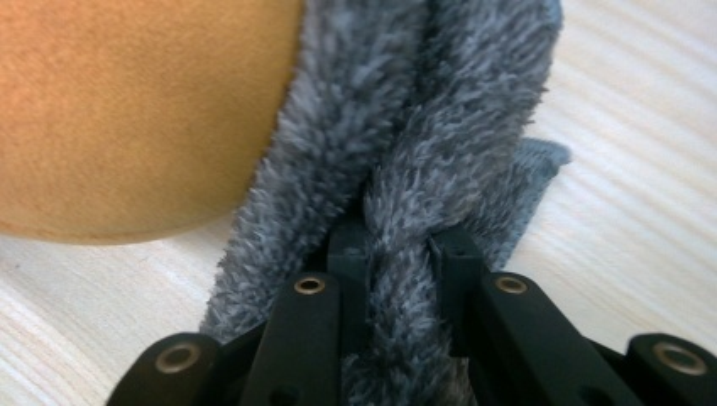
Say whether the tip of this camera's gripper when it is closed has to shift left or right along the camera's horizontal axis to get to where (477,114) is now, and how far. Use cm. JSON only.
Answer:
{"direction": "right", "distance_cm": 1.7}

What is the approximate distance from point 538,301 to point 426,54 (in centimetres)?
5.4

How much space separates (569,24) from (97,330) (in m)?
0.21

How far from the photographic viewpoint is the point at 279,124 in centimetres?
9.3

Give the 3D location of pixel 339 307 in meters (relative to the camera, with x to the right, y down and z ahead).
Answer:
(-0.003, 0.019, 0.067)

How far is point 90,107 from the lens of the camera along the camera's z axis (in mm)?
74

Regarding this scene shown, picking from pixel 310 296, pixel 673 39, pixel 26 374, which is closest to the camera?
pixel 310 296

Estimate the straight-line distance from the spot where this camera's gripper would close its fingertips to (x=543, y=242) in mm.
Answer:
59

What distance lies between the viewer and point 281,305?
6.7 cm

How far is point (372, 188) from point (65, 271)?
0.11m

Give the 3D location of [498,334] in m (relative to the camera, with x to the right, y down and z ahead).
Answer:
(0.024, 0.022, 0.061)

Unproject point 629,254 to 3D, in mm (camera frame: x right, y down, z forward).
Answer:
(97, 18, 129)

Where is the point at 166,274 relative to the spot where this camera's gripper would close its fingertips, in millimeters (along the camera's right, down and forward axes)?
(-75, 16, 14)

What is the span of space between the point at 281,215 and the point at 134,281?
77mm

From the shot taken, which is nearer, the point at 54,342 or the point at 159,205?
the point at 159,205

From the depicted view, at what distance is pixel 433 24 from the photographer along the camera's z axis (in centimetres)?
7.6

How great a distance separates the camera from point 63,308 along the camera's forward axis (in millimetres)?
123

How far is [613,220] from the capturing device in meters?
0.13

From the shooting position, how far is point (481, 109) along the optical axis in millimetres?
79

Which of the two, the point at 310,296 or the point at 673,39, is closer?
the point at 310,296

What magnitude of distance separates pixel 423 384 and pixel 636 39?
0.16 m

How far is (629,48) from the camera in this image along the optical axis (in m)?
0.14

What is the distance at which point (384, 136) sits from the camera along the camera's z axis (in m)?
0.08

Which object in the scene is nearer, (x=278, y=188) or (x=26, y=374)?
(x=278, y=188)

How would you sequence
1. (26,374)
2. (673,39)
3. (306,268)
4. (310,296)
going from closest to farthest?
(310,296)
(306,268)
(26,374)
(673,39)

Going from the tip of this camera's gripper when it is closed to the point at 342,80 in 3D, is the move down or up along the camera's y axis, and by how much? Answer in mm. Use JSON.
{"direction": "up", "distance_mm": 37}

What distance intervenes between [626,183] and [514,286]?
0.09 m
